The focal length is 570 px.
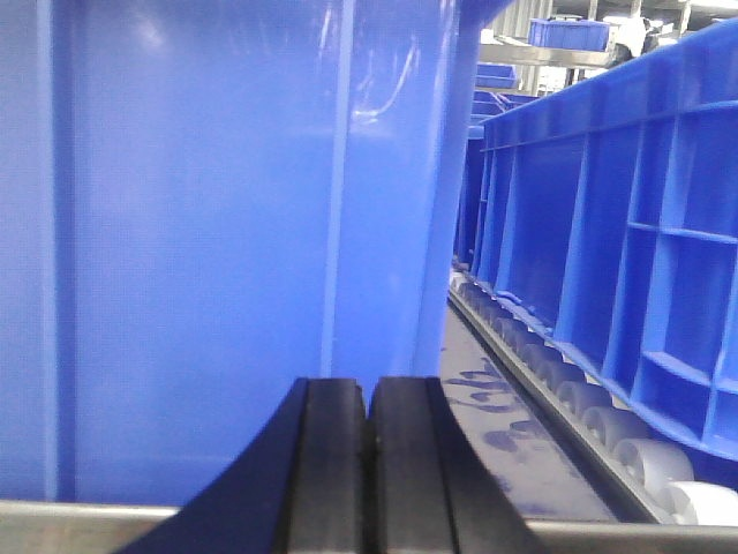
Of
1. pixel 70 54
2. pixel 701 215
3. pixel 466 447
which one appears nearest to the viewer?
pixel 466 447

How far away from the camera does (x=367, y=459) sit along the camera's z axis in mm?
83

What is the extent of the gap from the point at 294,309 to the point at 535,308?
26.4cm

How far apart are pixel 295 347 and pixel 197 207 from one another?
54 mm

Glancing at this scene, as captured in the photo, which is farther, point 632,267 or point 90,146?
point 632,267

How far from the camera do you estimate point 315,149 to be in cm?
17.5

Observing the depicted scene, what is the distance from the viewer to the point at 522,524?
6.8 cm

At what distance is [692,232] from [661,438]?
8.8cm

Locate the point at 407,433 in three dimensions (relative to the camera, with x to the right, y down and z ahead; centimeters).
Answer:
(0.8, 2.7, 8.6)

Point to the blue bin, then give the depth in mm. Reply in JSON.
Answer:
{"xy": [209, 231], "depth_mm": 176}

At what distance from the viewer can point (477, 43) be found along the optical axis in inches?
7.43

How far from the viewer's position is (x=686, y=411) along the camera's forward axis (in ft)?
0.680

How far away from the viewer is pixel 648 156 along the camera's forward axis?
249 millimetres

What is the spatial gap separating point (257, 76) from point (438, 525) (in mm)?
137

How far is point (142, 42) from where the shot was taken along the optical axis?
0.165m

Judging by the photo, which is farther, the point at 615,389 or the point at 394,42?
the point at 615,389

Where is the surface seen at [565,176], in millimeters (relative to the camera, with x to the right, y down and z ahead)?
(139, -51, 380)

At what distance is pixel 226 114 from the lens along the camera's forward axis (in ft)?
0.554
